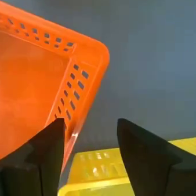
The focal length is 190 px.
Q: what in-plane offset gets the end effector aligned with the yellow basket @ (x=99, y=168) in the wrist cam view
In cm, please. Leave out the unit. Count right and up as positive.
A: 0.8, -4.3
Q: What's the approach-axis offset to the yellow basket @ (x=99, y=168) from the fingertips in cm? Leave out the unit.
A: 1.3
